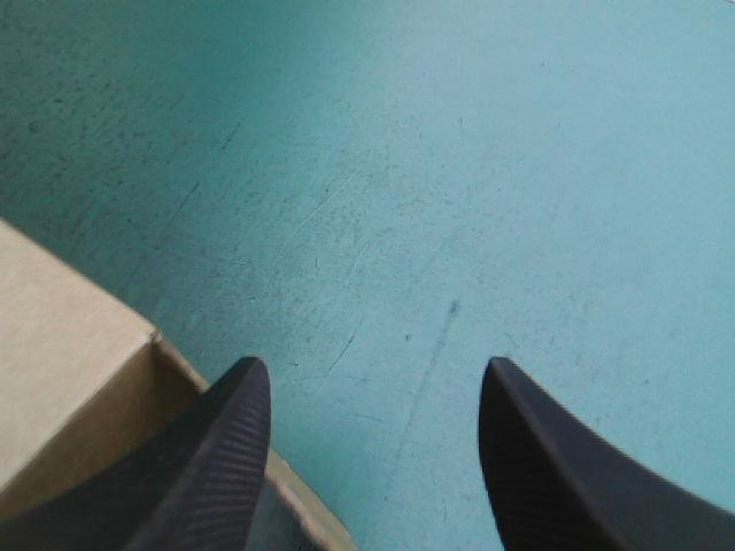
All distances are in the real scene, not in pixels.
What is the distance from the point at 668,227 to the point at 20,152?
0.452m

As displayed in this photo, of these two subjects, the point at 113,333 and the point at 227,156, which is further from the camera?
the point at 227,156

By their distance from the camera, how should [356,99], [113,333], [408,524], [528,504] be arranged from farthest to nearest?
[356,99] → [408,524] → [113,333] → [528,504]

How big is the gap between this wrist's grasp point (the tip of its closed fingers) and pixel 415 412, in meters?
0.240

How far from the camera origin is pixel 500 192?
0.408m

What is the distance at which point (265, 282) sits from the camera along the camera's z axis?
1.210 feet

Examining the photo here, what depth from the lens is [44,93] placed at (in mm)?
400

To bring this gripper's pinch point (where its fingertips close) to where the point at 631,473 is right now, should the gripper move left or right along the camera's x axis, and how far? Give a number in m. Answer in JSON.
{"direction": "right", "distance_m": 0.034}

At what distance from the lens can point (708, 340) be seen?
1.257 ft

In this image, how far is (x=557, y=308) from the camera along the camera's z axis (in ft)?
1.251

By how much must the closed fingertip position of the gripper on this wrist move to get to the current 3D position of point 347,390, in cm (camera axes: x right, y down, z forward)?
(-1.3, 5.6, 22.8)

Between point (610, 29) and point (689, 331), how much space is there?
25.3 cm

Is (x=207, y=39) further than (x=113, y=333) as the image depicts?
Yes

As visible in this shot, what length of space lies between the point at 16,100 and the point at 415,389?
1.099ft

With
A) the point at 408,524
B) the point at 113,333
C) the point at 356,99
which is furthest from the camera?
the point at 356,99

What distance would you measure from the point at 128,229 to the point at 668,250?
1.216 feet

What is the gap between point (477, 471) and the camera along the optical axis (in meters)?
0.342

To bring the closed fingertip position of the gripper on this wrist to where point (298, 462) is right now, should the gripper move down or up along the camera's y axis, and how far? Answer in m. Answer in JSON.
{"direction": "down", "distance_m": 0.093}

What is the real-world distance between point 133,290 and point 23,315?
192 mm

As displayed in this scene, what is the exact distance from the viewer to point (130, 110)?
0.402 m

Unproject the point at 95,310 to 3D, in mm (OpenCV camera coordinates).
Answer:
(-83, 19, 175)

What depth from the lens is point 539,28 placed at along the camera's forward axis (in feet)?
1.527

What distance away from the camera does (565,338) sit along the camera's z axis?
1.229 feet

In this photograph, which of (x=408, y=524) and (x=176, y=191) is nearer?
(x=408, y=524)

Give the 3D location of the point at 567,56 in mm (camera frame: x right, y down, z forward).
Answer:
(161, -154, 457)

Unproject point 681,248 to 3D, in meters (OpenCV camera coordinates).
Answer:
(0.223, 0.000, 0.406)

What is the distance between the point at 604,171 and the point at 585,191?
2.4 centimetres
